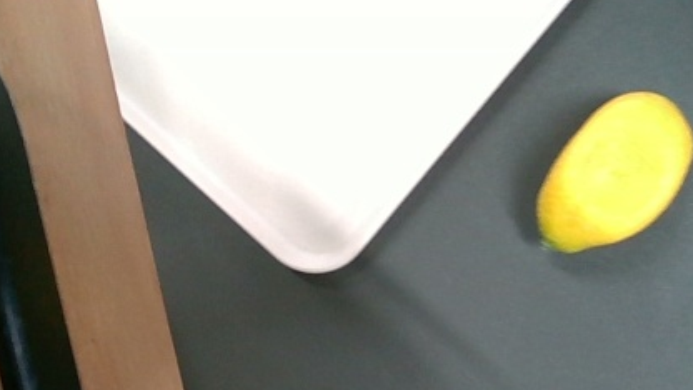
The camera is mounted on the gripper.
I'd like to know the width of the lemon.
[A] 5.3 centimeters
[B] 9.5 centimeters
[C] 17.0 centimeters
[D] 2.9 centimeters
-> A
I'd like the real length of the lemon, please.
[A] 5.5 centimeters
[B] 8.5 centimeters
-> B
